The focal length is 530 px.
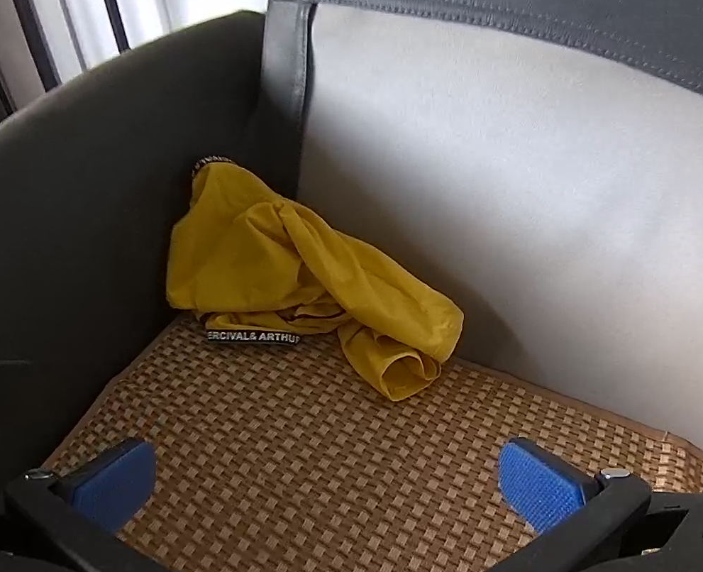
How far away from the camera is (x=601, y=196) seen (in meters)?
0.41

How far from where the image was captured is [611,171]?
395 mm

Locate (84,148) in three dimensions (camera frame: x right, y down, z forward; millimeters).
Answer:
(-236, -128, 419)

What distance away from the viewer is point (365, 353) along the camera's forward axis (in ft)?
1.66

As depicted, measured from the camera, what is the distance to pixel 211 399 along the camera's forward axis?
490 mm

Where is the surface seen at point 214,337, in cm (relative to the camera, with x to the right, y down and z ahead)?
(-13.8, 5.1, 52.0)

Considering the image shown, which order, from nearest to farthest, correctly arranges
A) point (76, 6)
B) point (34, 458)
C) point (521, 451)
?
1. point (521, 451)
2. point (34, 458)
3. point (76, 6)

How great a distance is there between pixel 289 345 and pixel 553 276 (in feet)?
0.89

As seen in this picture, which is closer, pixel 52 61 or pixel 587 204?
pixel 587 204

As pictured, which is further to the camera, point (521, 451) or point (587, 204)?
point (587, 204)

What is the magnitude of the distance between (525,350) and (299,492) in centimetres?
26.1

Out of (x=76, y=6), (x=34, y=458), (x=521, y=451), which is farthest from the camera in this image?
(x=76, y=6)

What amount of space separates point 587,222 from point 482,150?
0.11m

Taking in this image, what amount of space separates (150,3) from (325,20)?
0.38m

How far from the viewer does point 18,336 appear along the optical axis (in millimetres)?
390

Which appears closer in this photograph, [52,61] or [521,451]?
[521,451]

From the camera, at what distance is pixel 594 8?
335 mm

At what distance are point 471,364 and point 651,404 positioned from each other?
7.62 inches

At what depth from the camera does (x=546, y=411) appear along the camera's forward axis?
0.48m

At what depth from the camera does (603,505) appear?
0.08 m

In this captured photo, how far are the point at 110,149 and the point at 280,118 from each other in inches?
7.20

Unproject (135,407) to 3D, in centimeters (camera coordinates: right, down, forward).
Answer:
(-21.3, 11.7, 47.9)

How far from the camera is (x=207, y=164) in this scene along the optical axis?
1.682 feet
